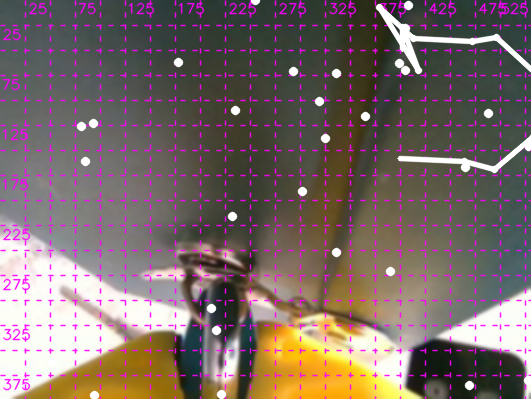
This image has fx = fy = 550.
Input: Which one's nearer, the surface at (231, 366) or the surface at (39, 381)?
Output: The surface at (231, 366)
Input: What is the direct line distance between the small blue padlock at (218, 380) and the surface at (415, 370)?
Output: Approximately 0.175 meters
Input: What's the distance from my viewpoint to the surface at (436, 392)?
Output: Approximately 0.223 meters
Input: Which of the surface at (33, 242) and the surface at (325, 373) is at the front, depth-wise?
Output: The surface at (325, 373)
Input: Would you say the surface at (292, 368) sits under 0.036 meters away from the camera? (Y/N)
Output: N
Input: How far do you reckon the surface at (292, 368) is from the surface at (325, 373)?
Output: Approximately 0.005 meters
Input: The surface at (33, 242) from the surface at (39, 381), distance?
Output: Approximately 0.053 meters
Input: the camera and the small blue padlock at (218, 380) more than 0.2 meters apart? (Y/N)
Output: N
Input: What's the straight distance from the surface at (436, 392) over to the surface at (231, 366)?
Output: Approximately 0.172 meters
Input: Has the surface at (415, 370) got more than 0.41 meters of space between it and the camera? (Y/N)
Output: N
